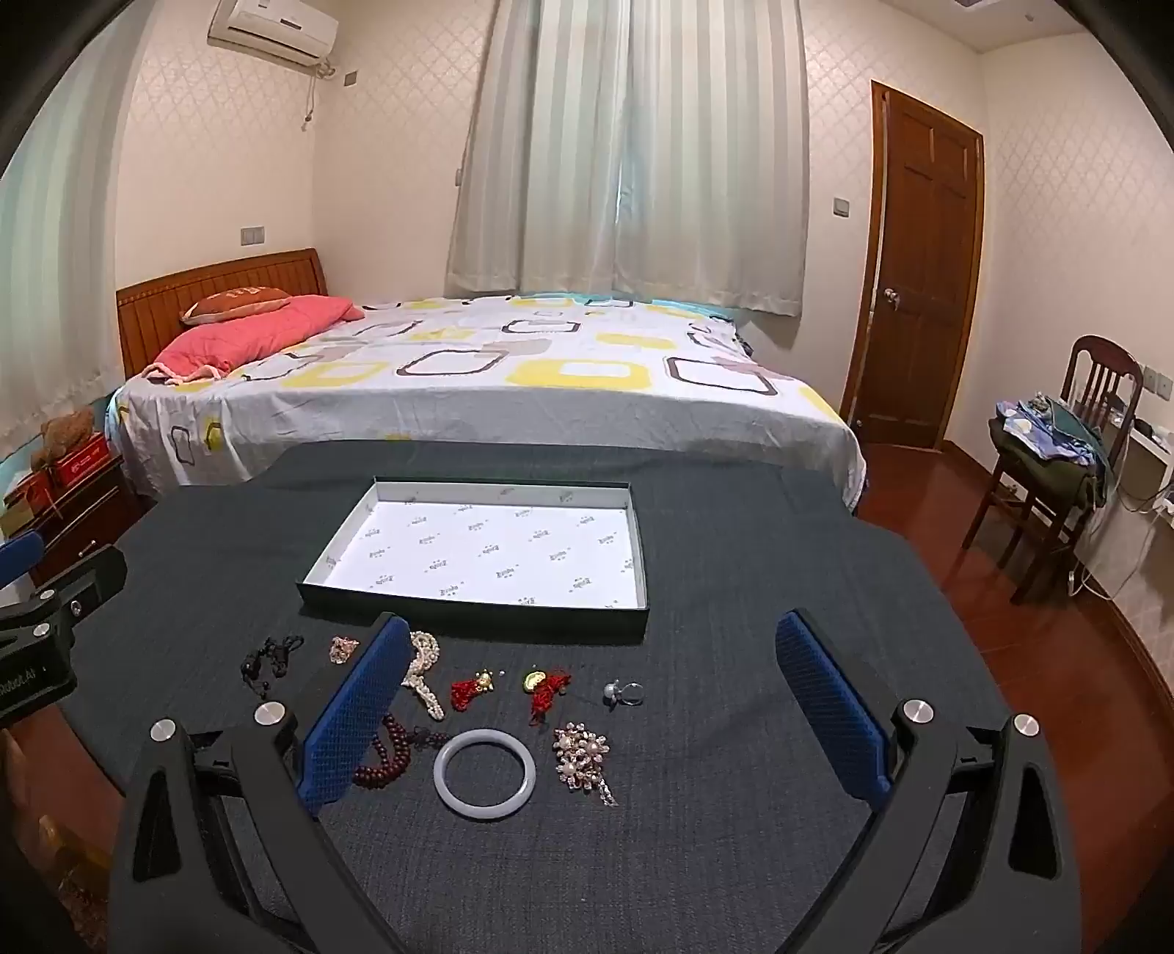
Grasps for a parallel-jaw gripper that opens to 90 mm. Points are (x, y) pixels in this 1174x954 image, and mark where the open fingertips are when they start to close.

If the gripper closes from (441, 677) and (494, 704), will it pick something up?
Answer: Yes

